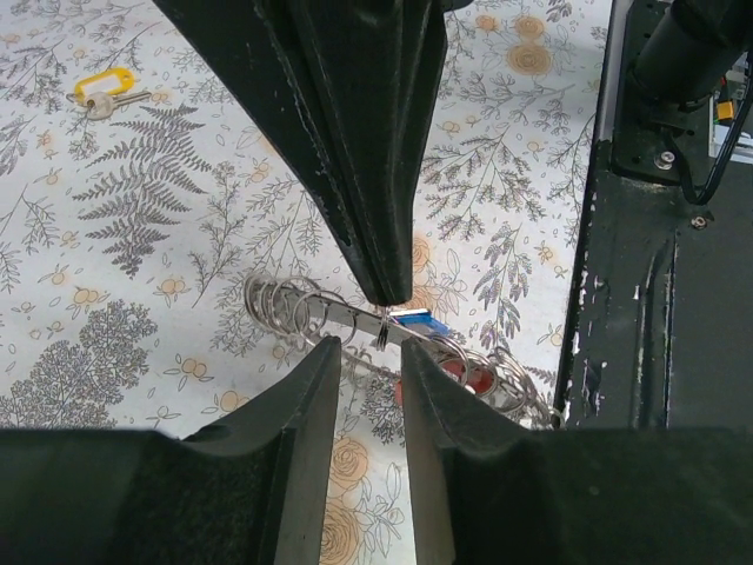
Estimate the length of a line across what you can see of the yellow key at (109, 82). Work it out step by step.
Actual span ≈ 5.3 cm
Endpoints: (73, 95), (133, 75)
Apparent span = √((133 − 73)² + (95 − 75)²) = 63 px
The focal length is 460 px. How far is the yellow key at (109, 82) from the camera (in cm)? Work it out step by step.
Depth = focal length × actual span ÷ apparent span = 460 × 5.3 ÷ 63 = 38.7 cm
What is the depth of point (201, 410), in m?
0.29
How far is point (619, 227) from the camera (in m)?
0.34
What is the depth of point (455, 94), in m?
0.39
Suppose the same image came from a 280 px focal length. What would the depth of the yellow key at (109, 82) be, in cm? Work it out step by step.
Depth = focal length × actual span ÷ apparent span = 280 × 5.3 ÷ 63 = 23.6 cm
